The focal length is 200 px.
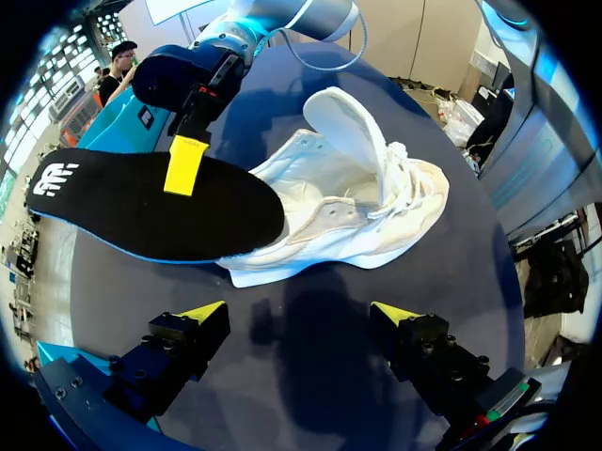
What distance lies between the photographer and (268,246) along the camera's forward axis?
15.5 cm

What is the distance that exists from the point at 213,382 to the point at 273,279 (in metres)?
0.155

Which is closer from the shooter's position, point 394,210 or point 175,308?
point 394,210

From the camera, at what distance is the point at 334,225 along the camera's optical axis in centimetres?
13.8

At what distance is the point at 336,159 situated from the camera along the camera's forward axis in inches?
6.76

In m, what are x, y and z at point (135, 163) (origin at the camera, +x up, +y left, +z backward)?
(0.046, 0.114, -0.098)

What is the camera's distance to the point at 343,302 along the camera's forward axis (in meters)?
0.204

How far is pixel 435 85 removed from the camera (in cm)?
159.9

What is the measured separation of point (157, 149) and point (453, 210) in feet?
1.950

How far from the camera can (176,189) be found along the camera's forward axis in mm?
116

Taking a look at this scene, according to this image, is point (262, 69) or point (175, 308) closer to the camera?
point (175, 308)

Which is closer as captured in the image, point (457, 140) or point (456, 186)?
point (456, 186)

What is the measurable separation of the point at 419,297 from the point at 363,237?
0.377 feet

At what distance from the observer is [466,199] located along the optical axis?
239mm

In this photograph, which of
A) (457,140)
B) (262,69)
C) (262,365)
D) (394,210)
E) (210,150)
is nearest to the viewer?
(394,210)

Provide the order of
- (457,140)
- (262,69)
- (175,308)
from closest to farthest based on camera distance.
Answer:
1. (175,308)
2. (262,69)
3. (457,140)

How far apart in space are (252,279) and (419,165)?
21.7 cm

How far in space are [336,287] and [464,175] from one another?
30.7 centimetres

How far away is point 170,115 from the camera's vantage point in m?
0.413

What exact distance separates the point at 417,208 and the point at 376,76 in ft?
1.602

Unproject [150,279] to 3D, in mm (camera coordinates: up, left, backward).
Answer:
(-73, 219, -227)

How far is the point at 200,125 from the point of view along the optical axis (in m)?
0.123

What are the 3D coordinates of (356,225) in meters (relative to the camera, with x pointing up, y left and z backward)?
(0.003, -0.043, -0.144)
